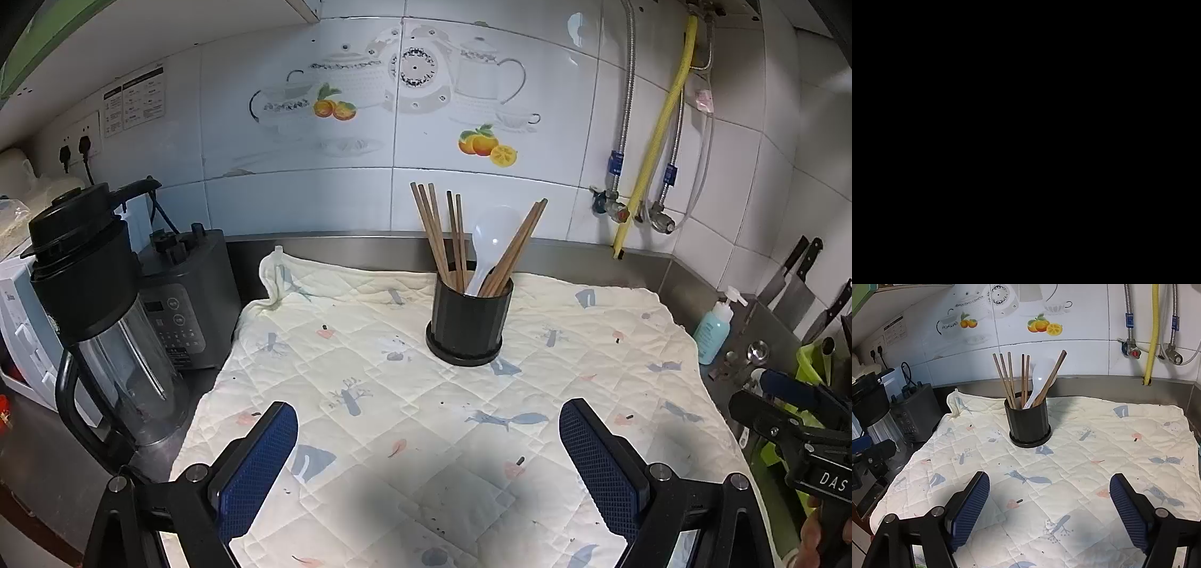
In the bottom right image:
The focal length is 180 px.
Taking depth into account, the spot at x=1090, y=567 and the spot at x=1173, y=501 are 204 mm apart.
The nearer to the camera, of the spot at x=1090, y=567 and the spot at x=1028, y=519, is the spot at x=1090, y=567.
Comparing the spot at x=906, y=377 and the spot at x=1173, y=501, the more distant object is the spot at x=906, y=377.
From where the picture was taken, the spot at x=940, y=338 is about 552 mm away.
